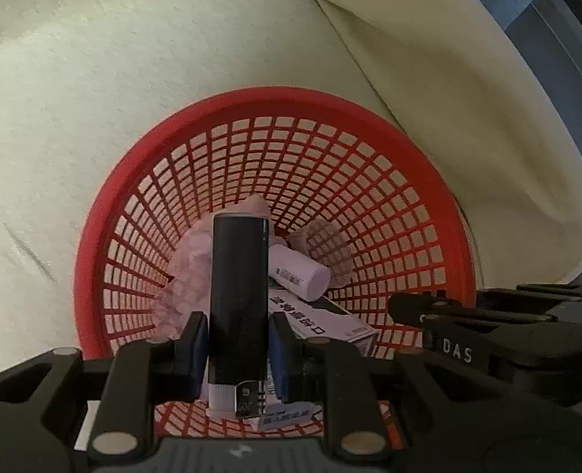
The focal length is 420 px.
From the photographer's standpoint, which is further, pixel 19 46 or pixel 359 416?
pixel 19 46

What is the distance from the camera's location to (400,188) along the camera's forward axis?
0.249 meters

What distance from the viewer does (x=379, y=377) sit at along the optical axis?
0.093m

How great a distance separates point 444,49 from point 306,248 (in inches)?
9.88

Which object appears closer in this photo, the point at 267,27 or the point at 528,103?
the point at 528,103

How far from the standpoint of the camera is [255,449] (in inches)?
2.42

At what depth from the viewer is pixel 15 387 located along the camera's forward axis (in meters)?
0.075

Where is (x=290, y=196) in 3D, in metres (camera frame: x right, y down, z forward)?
(0.000, -0.029, 0.305)

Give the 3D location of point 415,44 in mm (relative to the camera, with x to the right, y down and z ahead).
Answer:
(135, -200, 404)

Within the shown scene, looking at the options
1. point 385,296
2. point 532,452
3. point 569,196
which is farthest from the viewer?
point 569,196

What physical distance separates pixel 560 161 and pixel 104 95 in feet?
1.468

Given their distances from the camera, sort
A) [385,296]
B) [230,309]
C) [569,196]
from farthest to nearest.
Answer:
1. [569,196]
2. [385,296]
3. [230,309]

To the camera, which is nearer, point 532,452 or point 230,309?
point 532,452

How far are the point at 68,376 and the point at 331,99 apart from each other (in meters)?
0.197

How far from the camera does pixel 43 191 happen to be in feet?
1.071

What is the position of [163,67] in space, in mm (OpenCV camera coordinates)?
(-125, -170, 390)

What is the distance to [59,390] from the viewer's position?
0.241ft

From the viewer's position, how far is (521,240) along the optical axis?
421 millimetres

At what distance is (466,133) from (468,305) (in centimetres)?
26.0

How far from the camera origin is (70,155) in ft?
1.119

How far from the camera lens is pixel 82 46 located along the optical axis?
1.201ft

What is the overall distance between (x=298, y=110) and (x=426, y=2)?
261 mm

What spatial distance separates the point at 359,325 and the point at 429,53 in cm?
29.1
